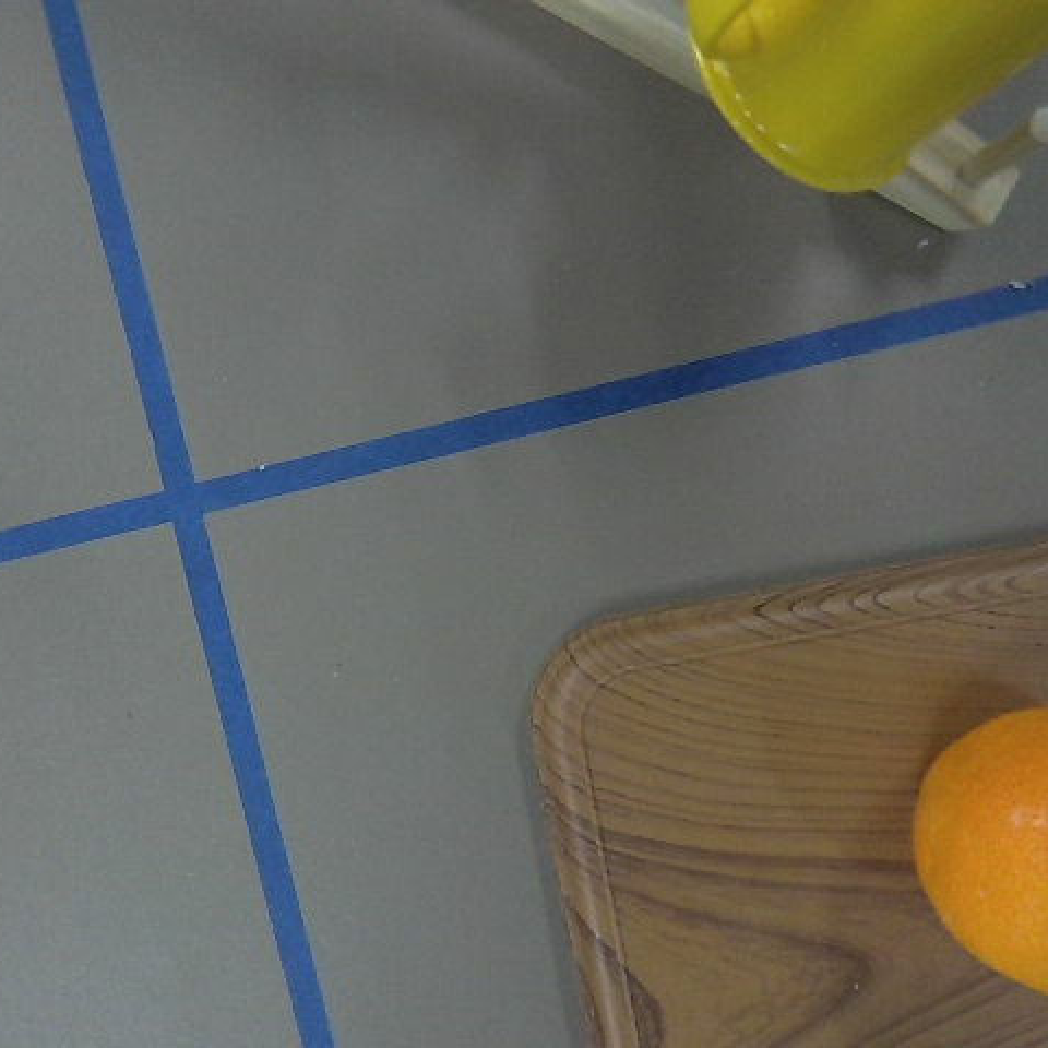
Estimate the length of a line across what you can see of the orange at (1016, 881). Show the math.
Physical size ≈ 6.9 cm
Endpoints: (1016, 712), (1016, 981)
Apparent size = 981 − 712 = 269 px
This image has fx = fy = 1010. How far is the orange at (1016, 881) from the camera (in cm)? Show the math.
Distance from the camera = focal length × physical size / apparent size = 1010 × 6.9 / 269 = 25.9 cm
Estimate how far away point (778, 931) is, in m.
0.30
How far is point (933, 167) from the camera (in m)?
0.28
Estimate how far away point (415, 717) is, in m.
0.32
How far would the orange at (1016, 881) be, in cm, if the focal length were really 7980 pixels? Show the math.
Distance from the camera = focal length × physical size / apparent size = 7980 × 6.9 / 269 = 204.7 cm
